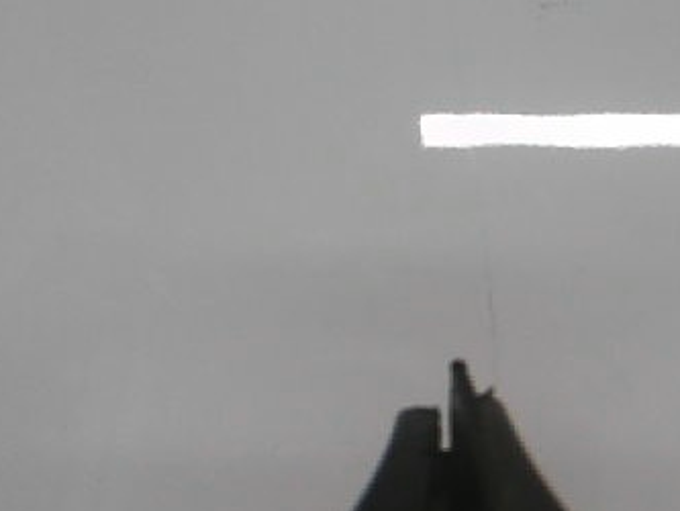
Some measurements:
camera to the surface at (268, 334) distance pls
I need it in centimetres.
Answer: 32.8 cm
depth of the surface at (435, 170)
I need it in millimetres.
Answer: 317 mm
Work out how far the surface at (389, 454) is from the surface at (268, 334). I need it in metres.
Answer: 0.229 m
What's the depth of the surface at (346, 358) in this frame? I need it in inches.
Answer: 12.8 in
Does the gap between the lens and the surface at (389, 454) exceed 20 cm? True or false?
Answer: false
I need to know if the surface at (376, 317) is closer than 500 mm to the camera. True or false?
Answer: true
